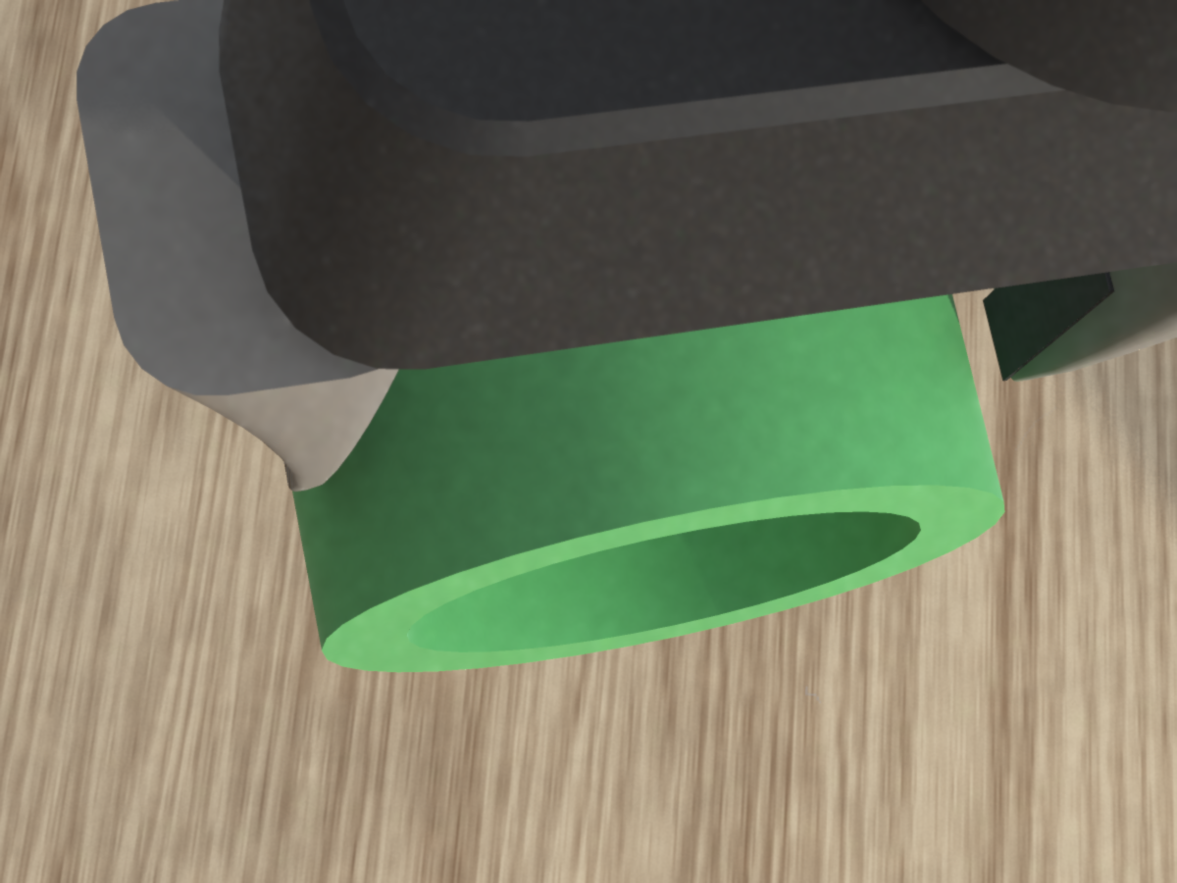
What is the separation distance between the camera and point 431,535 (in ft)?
1.137

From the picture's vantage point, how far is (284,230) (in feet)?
0.761

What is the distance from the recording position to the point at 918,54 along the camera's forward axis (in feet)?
0.672

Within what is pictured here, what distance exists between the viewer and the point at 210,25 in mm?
263

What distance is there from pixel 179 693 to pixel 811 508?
1.286 ft

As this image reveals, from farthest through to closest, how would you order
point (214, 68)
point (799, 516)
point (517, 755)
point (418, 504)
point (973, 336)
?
point (973, 336) > point (517, 755) > point (799, 516) > point (418, 504) > point (214, 68)

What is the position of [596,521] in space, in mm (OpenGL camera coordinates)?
(1, -10, -337)

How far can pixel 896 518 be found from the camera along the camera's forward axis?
397mm

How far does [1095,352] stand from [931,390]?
0.022 meters

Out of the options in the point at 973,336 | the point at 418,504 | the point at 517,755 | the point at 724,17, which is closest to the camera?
the point at 724,17

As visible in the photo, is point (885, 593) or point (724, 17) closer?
point (724, 17)

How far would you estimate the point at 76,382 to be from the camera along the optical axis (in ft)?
2.448

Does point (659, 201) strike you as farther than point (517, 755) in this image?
No

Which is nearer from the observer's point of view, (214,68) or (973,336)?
(214,68)

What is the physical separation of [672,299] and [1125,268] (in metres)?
0.052

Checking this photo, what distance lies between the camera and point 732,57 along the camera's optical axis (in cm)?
20.1

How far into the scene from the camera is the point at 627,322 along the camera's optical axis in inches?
9.76

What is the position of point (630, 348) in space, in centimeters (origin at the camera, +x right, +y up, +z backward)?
(0.5, 1.2, -34.1)

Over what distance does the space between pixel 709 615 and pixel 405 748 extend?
0.304 metres

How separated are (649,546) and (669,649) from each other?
0.310 metres

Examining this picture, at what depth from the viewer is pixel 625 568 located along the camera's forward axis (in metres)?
0.424

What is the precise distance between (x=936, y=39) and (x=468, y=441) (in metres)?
0.149

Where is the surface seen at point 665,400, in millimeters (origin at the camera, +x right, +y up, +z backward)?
(10, 5, -340)
